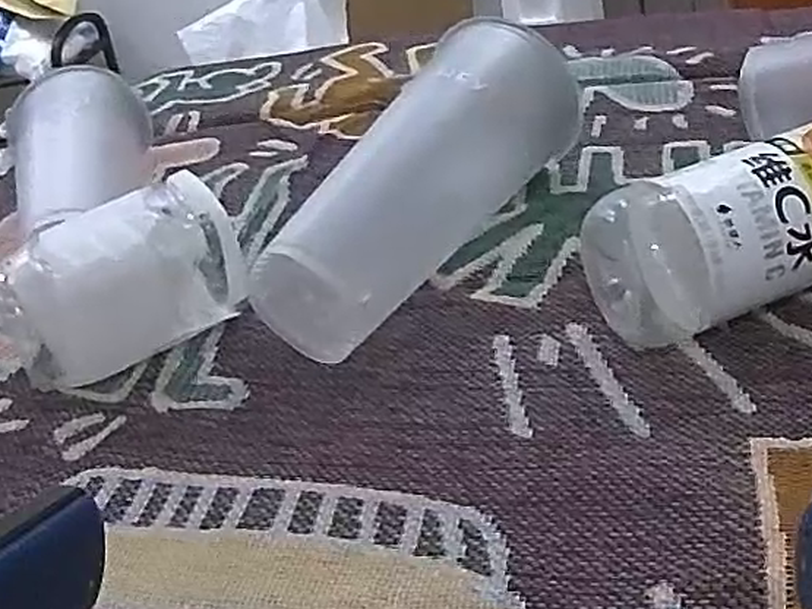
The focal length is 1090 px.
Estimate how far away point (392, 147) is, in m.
0.47
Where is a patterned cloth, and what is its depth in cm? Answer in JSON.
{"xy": [495, 554], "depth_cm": 33.5}
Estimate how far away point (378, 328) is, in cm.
46.2
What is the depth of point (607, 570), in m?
0.32
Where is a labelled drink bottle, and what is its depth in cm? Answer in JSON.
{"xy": [755, 224], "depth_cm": 39.0}
